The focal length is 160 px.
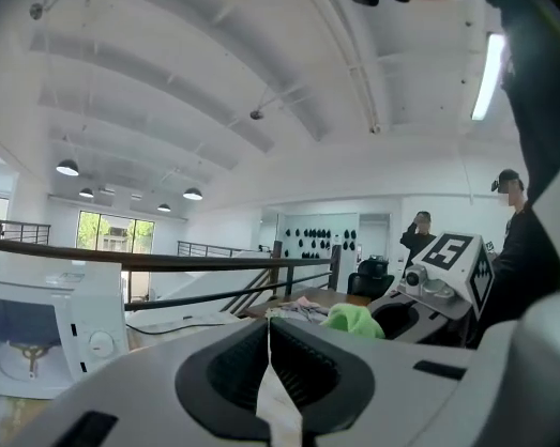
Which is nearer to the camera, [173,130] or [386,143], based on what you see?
[386,143]

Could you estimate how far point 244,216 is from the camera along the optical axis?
4.44 meters

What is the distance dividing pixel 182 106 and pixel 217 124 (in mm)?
813

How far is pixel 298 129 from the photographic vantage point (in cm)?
315.1

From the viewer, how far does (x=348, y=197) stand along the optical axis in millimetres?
2900

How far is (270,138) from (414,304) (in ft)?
13.21

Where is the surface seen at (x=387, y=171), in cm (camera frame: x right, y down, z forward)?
(186.9, -93.5, 256.0)

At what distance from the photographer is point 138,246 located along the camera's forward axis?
15.143 feet

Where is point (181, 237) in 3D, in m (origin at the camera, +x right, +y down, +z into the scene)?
(-3.653, 0.484, 5.397)

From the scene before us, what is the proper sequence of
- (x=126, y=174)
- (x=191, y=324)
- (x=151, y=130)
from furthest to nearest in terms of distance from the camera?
(x=126, y=174)
(x=151, y=130)
(x=191, y=324)

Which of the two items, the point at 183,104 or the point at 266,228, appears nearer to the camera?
the point at 183,104

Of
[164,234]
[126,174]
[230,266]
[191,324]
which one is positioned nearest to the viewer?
[191,324]

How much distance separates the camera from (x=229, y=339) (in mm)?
68

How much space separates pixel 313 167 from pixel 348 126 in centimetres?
107.4

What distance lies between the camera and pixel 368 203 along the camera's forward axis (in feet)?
12.63

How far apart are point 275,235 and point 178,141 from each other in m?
3.83

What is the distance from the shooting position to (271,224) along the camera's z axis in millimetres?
5348

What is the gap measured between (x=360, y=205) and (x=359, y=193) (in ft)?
4.61

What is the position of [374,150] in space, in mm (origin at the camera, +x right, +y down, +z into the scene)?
(1743, -1380, 2717)

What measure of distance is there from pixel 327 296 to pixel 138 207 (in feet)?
21.02

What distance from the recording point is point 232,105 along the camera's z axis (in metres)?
2.69

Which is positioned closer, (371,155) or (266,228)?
(371,155)

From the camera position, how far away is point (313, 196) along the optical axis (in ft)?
10.61
